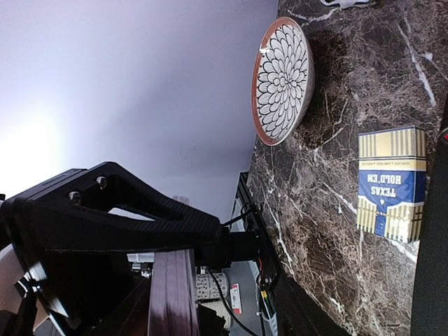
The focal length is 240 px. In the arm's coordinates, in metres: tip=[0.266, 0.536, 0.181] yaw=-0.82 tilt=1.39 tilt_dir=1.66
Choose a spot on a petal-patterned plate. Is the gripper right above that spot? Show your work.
Petal-patterned plate: at (283, 71)
Going straight down, the gripper lands at: (429, 243)
Gap right in the image ≈ -0.197 m
Gap up in the image ≈ 0.266 m
Image right, in the arm's axes = (cos(yaw), sin(yaw)) = (cos(-0.82), sin(-0.82)) = (0.682, -0.731)
Image up, in the arm's axes = (-sin(yaw), cos(yaw)) = (0.731, 0.682)
Move = gap right * image right + gap up * image up = -0.197 * (0.682, -0.731) + 0.266 * (0.731, 0.682) = (0.060, 0.325) m
Target = tip + move = (0.266, 0.536) + (0.060, 0.325) = (0.326, 0.861) m
Distance to move = sqrt(0.060^2 + 0.325^2) = 0.330 m
Lined up (within 0.02 m)? 0.330 >= 0.02, so no
